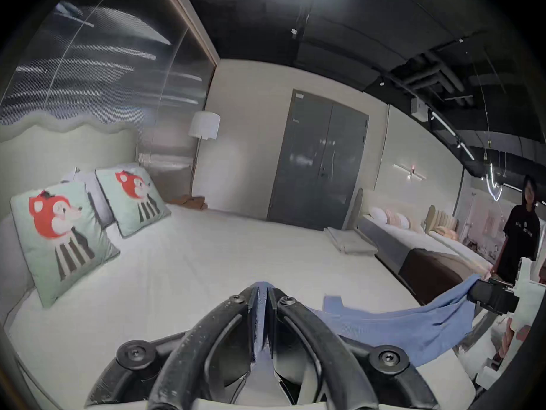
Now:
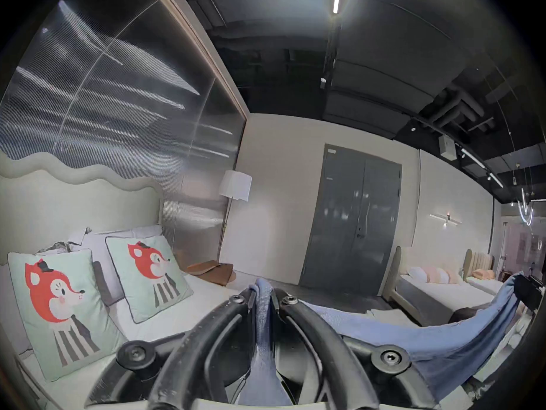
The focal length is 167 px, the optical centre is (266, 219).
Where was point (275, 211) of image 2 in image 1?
[242, 150]
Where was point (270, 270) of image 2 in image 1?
[238, 204]
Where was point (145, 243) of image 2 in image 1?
[129, 171]
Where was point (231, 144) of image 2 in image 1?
[200, 90]
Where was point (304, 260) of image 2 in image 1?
[271, 196]
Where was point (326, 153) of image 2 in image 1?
[293, 97]
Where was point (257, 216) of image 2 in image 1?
[226, 155]
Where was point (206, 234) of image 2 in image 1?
[177, 174]
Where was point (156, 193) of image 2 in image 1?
[133, 135]
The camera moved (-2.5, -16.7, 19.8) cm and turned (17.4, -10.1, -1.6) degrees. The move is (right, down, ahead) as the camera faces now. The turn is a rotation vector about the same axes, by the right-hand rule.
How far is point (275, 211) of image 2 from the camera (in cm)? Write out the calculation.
Same point in image 1: (242, 150)
Lens distortion: small
Without the rotation = (242, 150) rotated by (-17.4, 10.1, 1.6) degrees = (274, 204)
Shift in y = 204 − 211 = -7 px, too small to triangulate
Depth by eye ≈ 255.8 cm
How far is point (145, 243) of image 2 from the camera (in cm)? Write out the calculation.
Same point in image 1: (129, 171)
Lens distortion: too large to triangulate
Depth by eye ≈ 71.7 cm
